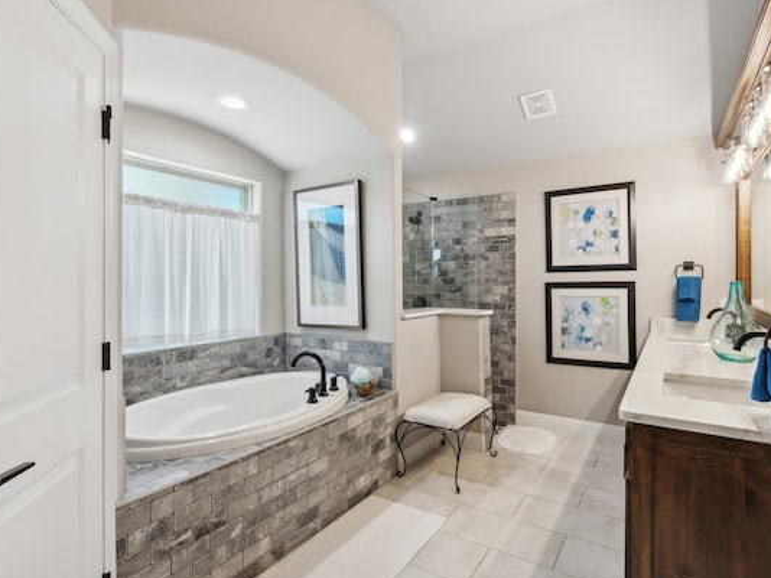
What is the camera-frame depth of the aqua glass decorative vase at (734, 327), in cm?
190.2
